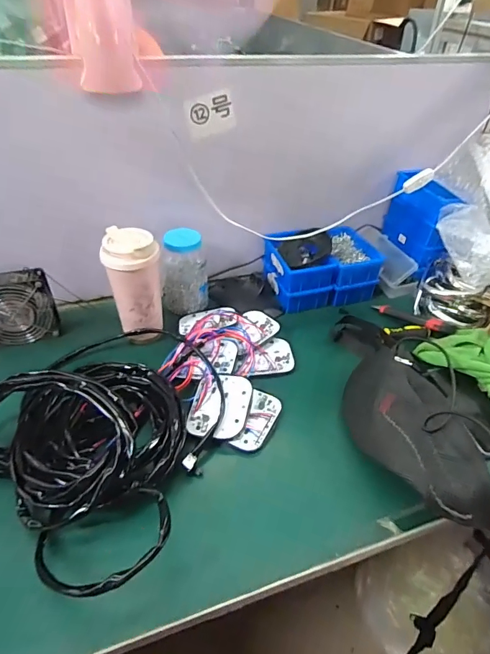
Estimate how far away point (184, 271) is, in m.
0.746
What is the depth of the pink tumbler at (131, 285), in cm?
70.3
